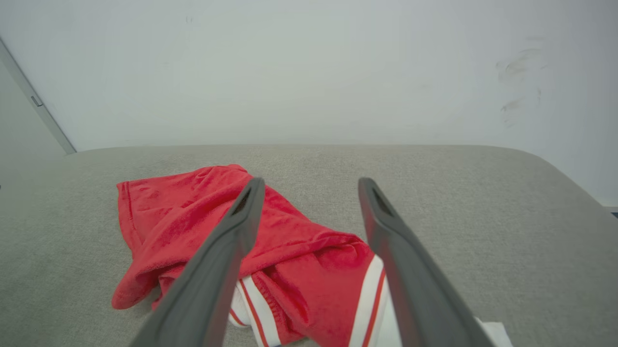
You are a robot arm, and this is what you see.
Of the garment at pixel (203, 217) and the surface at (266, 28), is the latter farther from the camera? yes
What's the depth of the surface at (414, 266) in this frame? about 6.8 centimeters
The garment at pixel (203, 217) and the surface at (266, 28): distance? about 48.1 centimeters
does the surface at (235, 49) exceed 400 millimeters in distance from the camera yes
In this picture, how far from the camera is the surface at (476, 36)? about 48.5 centimeters
